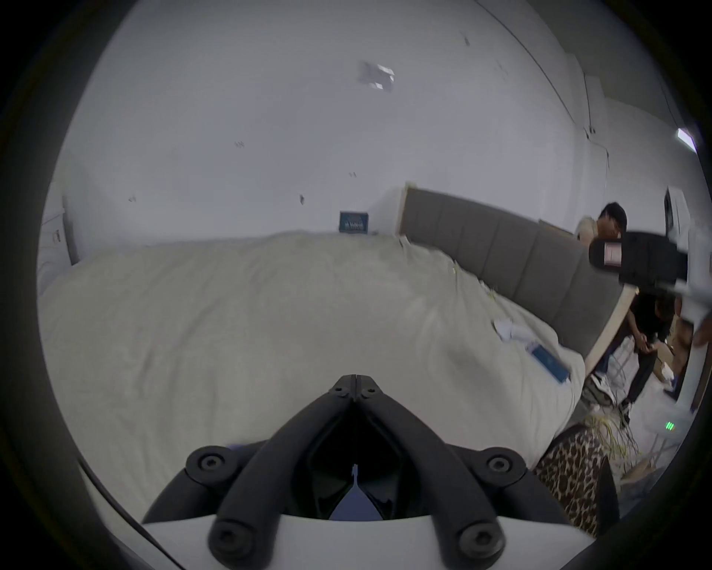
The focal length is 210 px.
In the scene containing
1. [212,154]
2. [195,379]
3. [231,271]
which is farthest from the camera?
[212,154]

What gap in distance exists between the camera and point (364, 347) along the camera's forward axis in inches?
16.01

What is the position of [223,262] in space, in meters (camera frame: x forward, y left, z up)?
(0.637, 0.467, 0.081)

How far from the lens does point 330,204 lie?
3.633 ft

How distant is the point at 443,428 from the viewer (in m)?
0.26

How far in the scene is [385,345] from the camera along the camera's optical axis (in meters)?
0.42

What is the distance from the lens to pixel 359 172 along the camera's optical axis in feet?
3.53

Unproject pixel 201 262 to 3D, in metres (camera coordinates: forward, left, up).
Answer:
(0.619, 0.554, 0.084)

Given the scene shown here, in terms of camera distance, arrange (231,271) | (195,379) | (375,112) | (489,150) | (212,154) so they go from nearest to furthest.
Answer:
(195,379) → (231,271) → (212,154) → (375,112) → (489,150)

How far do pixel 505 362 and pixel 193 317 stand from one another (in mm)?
725

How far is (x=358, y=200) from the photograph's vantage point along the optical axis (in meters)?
1.16

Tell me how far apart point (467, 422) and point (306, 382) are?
0.28 m

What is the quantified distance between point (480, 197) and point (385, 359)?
1756 millimetres

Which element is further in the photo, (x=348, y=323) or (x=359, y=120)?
(x=359, y=120)

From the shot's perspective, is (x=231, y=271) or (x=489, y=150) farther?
(x=489, y=150)

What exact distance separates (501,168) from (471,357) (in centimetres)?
197.5

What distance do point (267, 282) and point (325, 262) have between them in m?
0.23

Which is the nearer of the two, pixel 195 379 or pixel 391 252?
pixel 195 379

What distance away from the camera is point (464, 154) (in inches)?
49.29

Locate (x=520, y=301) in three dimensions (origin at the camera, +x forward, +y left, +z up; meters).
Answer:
(0.563, -0.545, -0.053)

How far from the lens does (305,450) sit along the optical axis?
0.171 ft

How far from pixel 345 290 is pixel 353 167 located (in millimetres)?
820

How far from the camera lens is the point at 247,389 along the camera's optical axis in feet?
0.92
